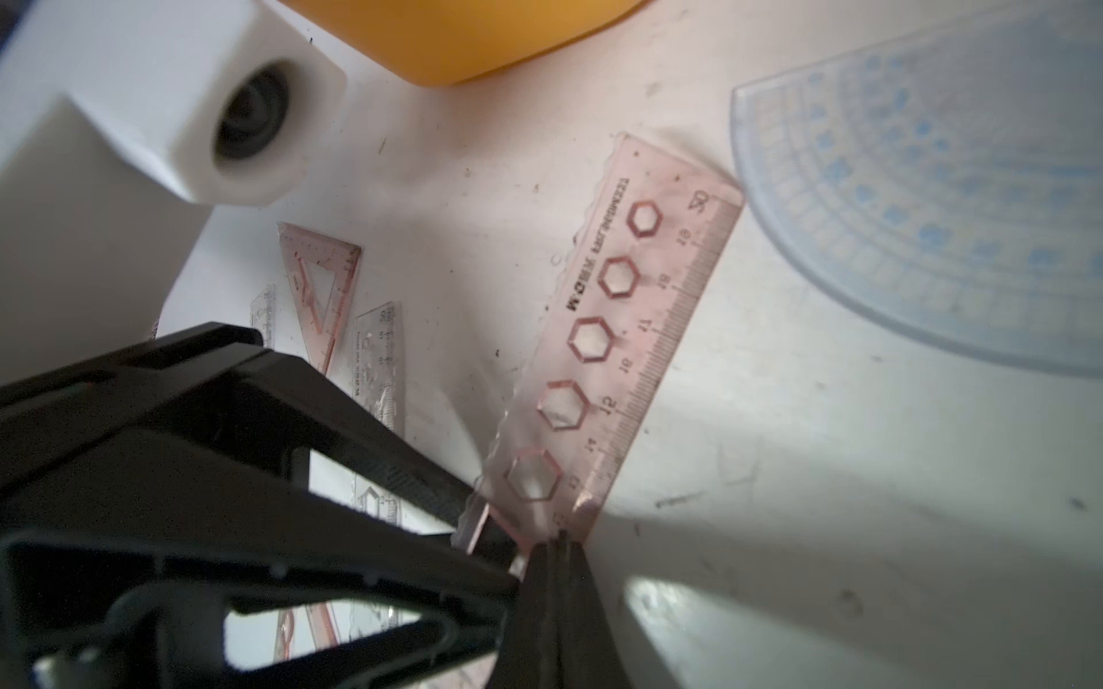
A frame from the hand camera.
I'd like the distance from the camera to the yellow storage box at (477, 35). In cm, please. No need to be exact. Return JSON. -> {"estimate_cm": 11}
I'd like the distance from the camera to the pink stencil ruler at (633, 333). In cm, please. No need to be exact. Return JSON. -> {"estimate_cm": 9}
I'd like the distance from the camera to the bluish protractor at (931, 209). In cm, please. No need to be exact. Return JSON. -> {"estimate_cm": 7}
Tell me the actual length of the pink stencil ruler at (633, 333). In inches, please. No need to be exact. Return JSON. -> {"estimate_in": 4}
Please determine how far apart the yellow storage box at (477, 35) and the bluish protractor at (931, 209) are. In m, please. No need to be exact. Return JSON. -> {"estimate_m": 0.12}
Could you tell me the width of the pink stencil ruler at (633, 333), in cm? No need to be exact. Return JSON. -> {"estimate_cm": 4}
